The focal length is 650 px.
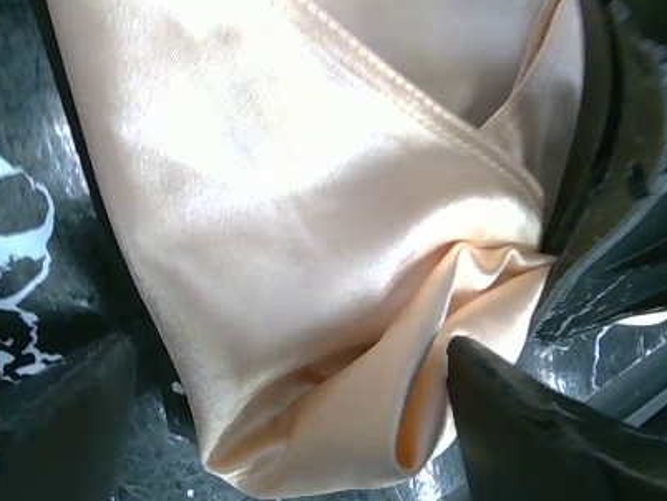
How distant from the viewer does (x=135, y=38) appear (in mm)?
137

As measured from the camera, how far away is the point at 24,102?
0.136 m

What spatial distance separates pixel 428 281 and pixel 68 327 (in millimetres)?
91

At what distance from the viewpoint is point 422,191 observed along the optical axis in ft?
0.563

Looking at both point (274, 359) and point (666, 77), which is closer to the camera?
point (666, 77)

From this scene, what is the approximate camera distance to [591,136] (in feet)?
0.550

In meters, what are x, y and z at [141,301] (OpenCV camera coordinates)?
(-0.047, 0.012, 0.155)

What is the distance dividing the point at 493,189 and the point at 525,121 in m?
0.026

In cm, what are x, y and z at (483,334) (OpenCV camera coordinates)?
(4.1, 2.3, 17.7)

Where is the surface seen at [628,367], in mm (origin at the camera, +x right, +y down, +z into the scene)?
(118, 47, 264)

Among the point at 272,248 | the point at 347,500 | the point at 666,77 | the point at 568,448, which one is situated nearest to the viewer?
the point at 568,448

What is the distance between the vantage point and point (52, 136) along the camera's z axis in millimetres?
140

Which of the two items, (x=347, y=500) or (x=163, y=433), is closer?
(x=163, y=433)

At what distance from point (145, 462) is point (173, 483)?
1.1 centimetres

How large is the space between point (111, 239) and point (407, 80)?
0.084 m

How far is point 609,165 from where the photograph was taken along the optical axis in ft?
0.528

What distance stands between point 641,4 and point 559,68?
8.0 centimetres

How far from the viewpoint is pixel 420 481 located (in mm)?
212

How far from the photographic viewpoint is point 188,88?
144mm

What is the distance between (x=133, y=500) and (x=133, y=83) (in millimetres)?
103

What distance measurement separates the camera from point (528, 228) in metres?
0.191

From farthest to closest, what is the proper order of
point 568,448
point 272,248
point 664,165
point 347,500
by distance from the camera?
point 347,500 > point 272,248 > point 664,165 > point 568,448

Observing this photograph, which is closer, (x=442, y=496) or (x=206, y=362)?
(x=206, y=362)
